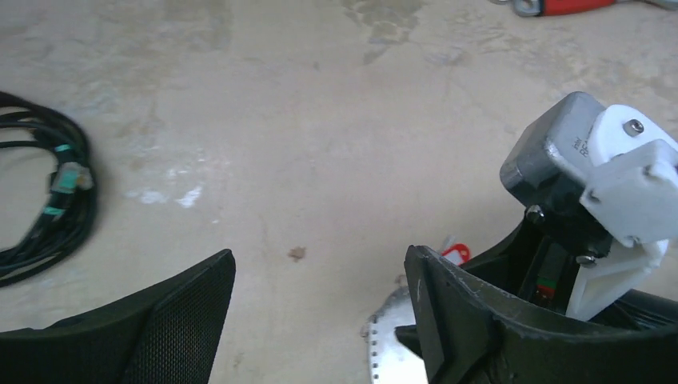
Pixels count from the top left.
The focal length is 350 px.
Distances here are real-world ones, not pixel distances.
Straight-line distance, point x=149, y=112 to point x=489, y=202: 36.5 centimetres.
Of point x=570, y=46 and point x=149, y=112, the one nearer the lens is point x=149, y=112.
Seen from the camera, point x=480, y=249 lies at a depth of 35.2 centimetres.
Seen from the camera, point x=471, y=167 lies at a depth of 37.2 centimetres.
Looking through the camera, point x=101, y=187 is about 32.6 centimetres away.
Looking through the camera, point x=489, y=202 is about 36.5 centimetres away.
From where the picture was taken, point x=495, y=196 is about 36.7 centimetres away.
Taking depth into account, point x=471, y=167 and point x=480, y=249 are 8.7 centimetres apart.
